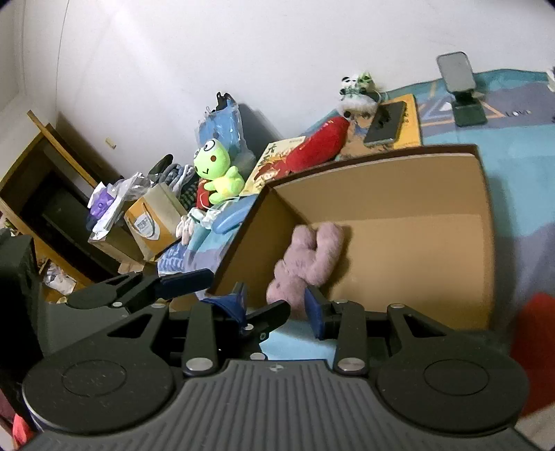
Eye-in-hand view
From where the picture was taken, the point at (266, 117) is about 31.3 inches away.
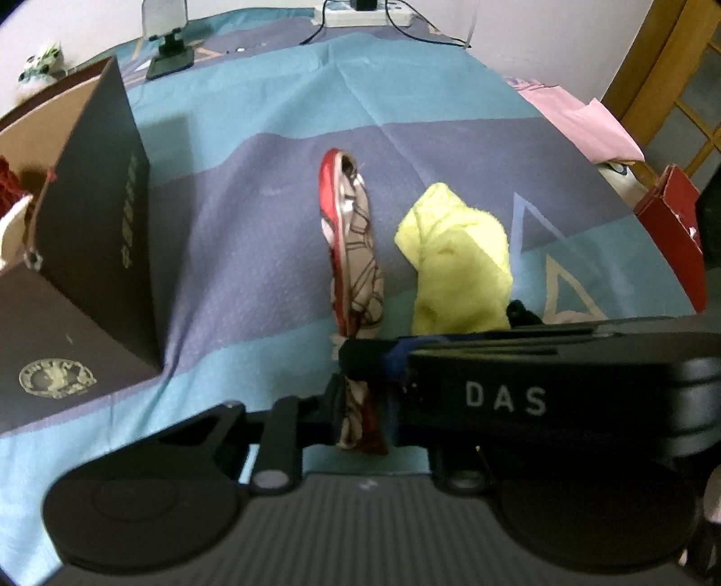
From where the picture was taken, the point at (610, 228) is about 10.4 inches away.
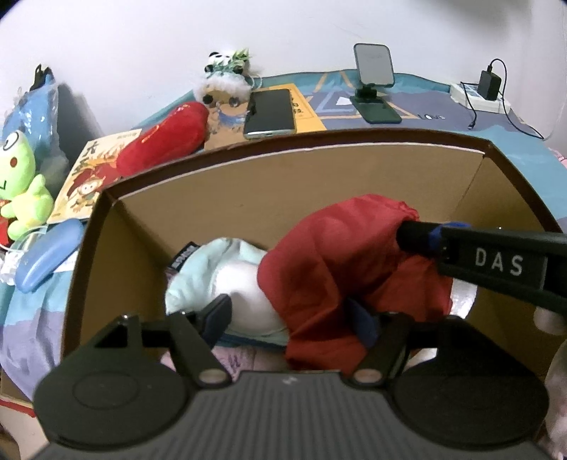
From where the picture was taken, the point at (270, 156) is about 7.0 inches away.
